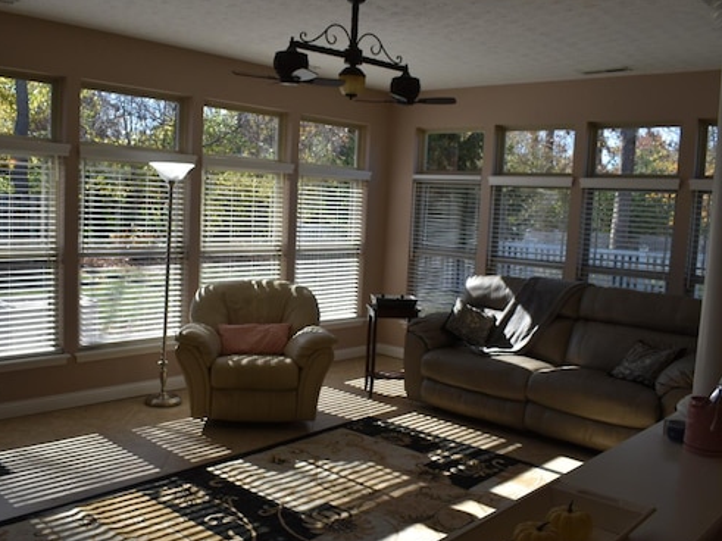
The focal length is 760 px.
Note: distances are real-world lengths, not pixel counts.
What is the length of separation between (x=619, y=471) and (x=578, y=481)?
0.20m

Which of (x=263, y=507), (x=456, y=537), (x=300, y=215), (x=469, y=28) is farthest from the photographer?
(x=300, y=215)

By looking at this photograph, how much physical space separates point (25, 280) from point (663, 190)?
4964 mm

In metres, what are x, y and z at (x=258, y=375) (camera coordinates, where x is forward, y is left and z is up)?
(5.16, 0.70, -0.71)

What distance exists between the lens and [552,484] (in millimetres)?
2083

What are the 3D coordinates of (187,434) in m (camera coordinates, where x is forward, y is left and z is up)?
(5.15, 1.18, -1.12)

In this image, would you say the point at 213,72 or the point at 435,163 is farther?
the point at 435,163

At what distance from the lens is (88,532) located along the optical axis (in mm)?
3625

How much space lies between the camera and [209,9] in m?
4.71

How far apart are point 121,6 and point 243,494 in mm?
3056

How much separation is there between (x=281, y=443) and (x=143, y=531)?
1.51m

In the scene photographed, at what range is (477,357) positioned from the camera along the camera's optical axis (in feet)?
19.3

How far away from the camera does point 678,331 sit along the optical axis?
5637mm

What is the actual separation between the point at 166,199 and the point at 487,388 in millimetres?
2923

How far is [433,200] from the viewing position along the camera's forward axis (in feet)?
25.7

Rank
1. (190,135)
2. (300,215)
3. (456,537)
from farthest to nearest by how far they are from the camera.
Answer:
(300,215)
(190,135)
(456,537)

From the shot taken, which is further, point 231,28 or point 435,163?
point 435,163

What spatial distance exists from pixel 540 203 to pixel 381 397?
91.1 inches

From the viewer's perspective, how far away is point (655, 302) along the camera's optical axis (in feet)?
19.1

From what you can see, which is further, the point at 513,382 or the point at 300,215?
the point at 300,215

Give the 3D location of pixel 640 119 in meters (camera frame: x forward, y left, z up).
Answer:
(6.43, -2.29, 1.24)

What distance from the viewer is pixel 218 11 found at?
4.75 metres

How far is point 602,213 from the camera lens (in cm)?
670
